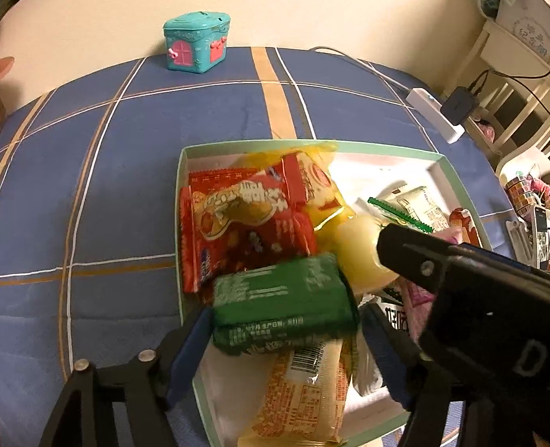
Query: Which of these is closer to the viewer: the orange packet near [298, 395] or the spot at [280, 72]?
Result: the orange packet near [298, 395]
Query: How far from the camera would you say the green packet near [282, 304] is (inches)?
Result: 4.2 inches
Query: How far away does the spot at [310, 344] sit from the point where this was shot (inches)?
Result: 4.1 inches
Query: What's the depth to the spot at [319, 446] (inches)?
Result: 3.6 inches
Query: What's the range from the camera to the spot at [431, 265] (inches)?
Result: 2.6 inches
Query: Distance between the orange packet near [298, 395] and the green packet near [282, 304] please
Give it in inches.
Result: 2.0 inches
